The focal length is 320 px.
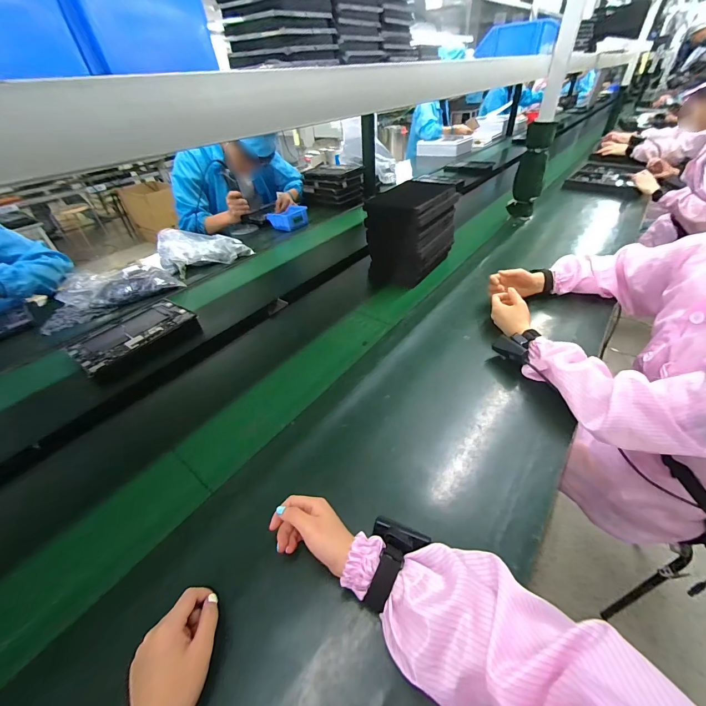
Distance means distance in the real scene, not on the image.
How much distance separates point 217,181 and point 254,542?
1.298 metres

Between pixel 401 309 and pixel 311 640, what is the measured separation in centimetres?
63.4

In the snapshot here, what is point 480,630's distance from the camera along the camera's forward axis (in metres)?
0.290

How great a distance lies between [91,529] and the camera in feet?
1.522

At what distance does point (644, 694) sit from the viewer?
0.220 m

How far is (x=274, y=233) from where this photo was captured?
4.156 ft

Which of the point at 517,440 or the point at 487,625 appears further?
the point at 517,440

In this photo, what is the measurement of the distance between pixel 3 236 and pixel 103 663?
0.991 meters

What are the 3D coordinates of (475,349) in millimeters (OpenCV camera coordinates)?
(264, -7, 681)

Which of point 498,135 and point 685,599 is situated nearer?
point 685,599

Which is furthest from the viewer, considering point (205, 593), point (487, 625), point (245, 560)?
point (245, 560)

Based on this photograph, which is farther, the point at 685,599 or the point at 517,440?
the point at 685,599

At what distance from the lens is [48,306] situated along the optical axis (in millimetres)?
905

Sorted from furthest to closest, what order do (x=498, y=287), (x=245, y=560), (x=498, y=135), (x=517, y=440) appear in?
(x=498, y=135)
(x=498, y=287)
(x=517, y=440)
(x=245, y=560)

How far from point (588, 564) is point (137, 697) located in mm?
1196

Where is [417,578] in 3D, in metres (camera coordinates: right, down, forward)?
(0.068, 0.236, 0.330)

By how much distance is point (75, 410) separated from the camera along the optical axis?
2.695 feet

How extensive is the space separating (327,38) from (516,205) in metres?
0.759

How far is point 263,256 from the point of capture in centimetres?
114.6

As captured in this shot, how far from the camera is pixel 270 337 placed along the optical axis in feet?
2.680

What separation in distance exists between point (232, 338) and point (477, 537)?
614 mm

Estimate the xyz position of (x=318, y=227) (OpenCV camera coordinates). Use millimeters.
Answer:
(-134, -494, 1241)

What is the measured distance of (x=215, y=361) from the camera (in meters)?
0.703
